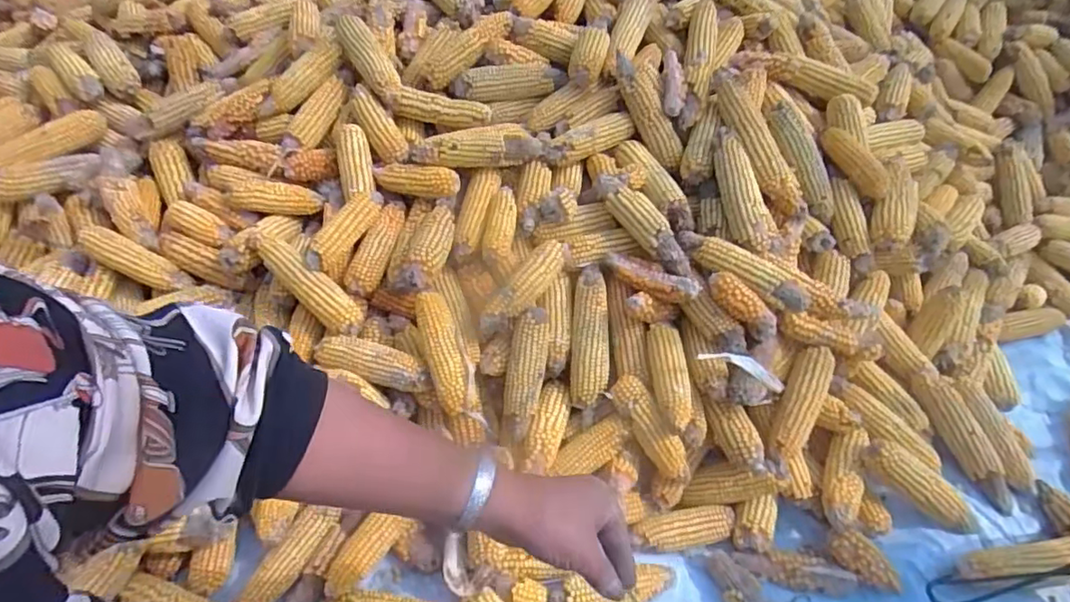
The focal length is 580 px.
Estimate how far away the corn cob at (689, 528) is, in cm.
76.4
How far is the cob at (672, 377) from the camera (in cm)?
76.9
